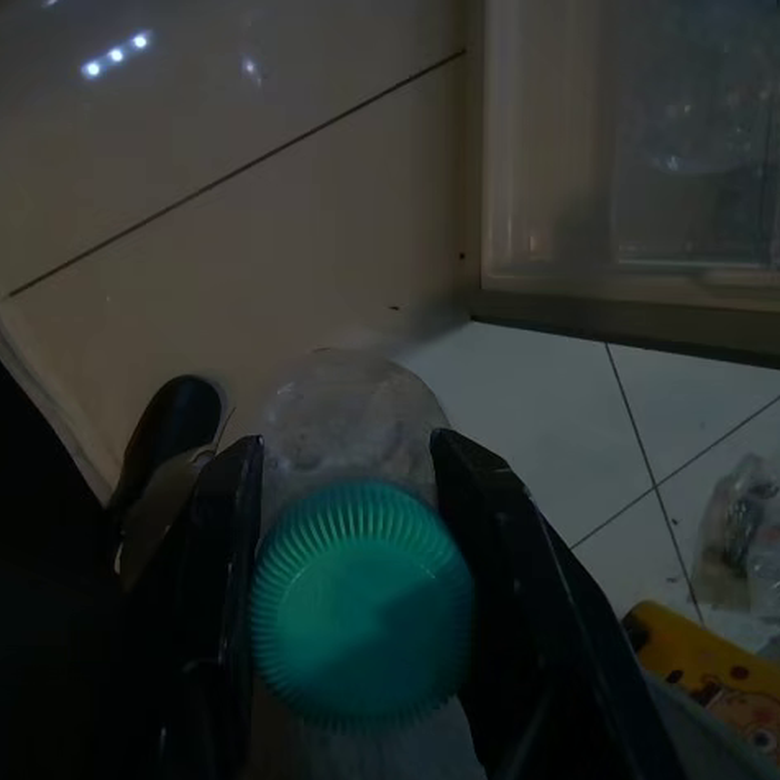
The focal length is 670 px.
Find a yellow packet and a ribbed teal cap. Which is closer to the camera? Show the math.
Yellow packet: pixel (731, 708), depth: about 72.5 cm
Ribbed teal cap: pixel (362, 616), depth: about 7.8 cm
Comparison: 7.8 < 72.5
Closer to the camera: ribbed teal cap
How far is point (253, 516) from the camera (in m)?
0.093
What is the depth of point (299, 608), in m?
0.078
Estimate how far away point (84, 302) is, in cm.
63.4
